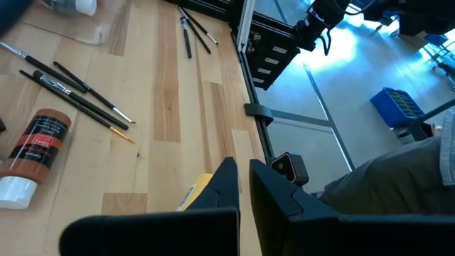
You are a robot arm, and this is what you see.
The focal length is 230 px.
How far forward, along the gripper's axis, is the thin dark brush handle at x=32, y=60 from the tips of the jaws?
Counting only the direction the gripper points, the thin dark brush handle at x=32, y=60 is ahead of the jaw tips by 0.211 m.
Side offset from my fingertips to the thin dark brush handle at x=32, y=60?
With respect to the gripper tips, the lateral displacement of the thin dark brush handle at x=32, y=60 is 0.266 m to the left.
